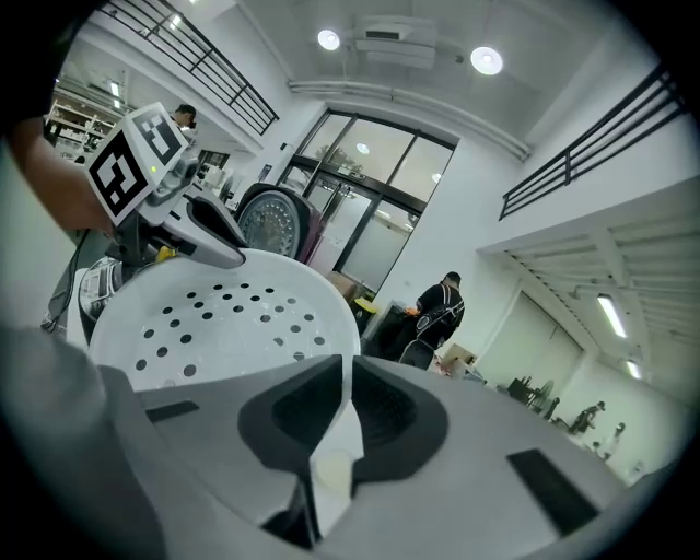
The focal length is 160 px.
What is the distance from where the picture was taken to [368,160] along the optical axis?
3.278m

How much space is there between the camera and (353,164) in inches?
132.18

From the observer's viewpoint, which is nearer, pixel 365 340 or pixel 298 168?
pixel 365 340

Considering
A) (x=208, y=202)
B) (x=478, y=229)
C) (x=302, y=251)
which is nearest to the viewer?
(x=208, y=202)

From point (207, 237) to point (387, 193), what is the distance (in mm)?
3520

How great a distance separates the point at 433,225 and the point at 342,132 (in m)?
3.228

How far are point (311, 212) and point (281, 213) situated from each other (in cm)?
9.4

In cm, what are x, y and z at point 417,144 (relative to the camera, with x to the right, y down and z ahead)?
(149.2, -294.3, 298.7)

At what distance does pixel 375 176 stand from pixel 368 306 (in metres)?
2.721

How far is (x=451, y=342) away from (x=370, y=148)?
4.462 meters

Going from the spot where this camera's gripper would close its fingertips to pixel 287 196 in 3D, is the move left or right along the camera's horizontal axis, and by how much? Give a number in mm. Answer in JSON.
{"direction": "left", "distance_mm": 140}

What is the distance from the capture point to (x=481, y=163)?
7.878 feet

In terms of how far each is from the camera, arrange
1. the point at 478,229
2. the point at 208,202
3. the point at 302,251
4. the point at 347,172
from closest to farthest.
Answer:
1. the point at 208,202
2. the point at 302,251
3. the point at 478,229
4. the point at 347,172

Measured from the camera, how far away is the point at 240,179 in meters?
3.643

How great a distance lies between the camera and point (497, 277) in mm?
2408

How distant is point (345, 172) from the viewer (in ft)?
10.782

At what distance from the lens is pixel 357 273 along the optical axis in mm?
3363

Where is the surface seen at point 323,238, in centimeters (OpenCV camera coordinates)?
(-60.7, -80.5, 353.6)

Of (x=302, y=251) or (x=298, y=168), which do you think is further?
(x=298, y=168)

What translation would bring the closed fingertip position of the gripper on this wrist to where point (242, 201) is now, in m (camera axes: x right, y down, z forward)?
(-0.285, -0.252, 0.268)

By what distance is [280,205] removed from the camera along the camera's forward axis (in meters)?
0.356

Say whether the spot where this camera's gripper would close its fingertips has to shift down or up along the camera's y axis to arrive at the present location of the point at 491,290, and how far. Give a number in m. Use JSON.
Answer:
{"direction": "down", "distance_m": 0.213}

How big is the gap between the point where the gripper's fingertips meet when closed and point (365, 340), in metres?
2.788

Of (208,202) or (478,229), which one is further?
(478,229)

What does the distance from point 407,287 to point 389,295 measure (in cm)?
35.7

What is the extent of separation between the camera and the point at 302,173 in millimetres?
3640

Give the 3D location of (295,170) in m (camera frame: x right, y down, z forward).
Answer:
(-1.409, -2.707, 3.690)
